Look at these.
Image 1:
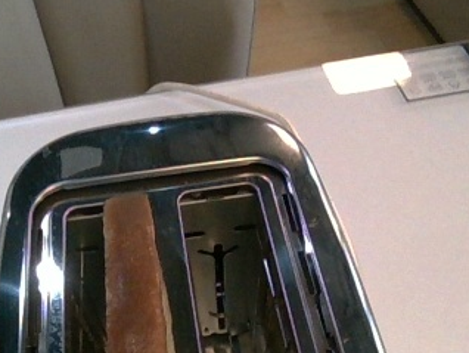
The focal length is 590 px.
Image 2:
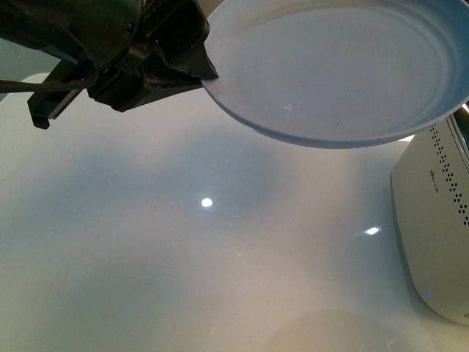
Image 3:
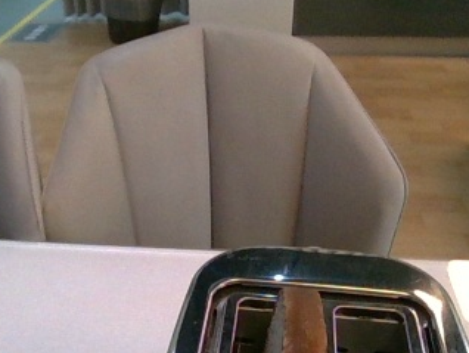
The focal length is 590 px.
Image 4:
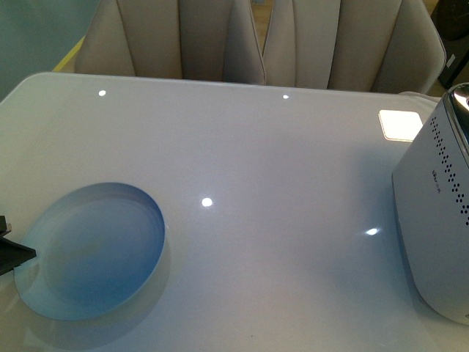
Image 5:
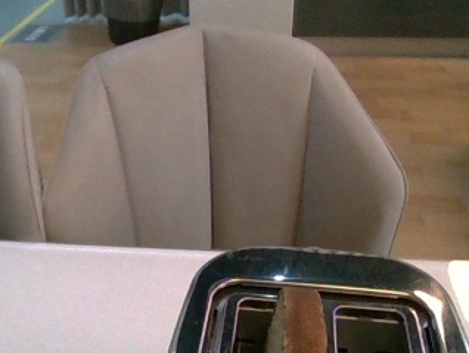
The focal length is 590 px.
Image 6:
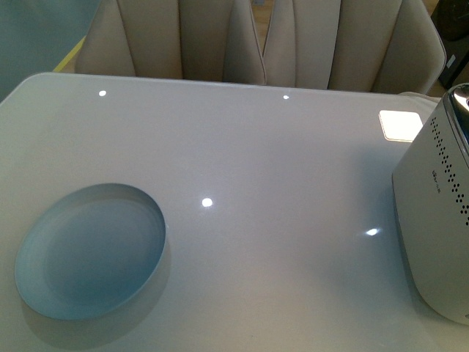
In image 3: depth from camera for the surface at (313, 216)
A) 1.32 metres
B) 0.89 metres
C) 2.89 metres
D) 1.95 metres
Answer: B) 0.89 metres
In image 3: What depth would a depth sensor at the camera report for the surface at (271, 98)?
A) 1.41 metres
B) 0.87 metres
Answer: B) 0.87 metres
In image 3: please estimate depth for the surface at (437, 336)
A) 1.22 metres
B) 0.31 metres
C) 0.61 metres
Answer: B) 0.31 metres
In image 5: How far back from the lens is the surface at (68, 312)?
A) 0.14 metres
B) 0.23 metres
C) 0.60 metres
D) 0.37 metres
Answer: C) 0.60 metres
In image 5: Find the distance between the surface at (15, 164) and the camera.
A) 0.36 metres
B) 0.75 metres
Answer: B) 0.75 metres
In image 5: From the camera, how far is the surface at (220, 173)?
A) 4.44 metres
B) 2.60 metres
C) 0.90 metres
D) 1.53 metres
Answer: C) 0.90 metres
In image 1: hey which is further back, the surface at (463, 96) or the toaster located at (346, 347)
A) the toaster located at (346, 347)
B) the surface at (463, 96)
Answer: B) the surface at (463, 96)
